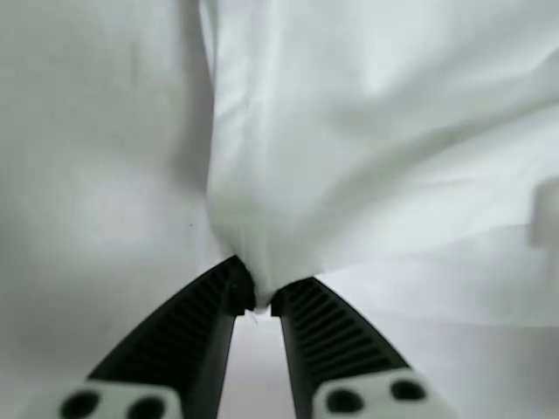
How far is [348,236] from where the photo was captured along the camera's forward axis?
0.152 m

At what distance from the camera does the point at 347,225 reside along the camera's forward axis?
15.1cm

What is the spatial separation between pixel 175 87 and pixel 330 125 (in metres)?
0.059

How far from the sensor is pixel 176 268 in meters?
0.176

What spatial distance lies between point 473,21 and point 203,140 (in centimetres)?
10.5

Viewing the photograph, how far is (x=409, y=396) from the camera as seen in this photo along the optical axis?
77 millimetres

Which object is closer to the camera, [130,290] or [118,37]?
[118,37]

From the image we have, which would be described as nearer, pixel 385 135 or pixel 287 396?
pixel 385 135

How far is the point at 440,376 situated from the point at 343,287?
0.072 meters

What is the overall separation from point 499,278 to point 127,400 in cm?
16.3

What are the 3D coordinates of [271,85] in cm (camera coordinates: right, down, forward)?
(-0.3, -4.4, 13.8)

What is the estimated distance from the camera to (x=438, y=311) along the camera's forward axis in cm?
18.4

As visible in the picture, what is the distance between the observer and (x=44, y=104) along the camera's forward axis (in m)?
0.150

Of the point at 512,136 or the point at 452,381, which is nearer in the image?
the point at 512,136

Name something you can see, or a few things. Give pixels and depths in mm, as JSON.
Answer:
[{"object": "white shirt", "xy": [350, 158], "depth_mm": 147}]

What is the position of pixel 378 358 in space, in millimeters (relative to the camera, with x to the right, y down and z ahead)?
(22, 33, 87)

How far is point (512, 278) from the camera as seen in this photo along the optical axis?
176mm

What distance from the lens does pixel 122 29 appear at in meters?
0.140
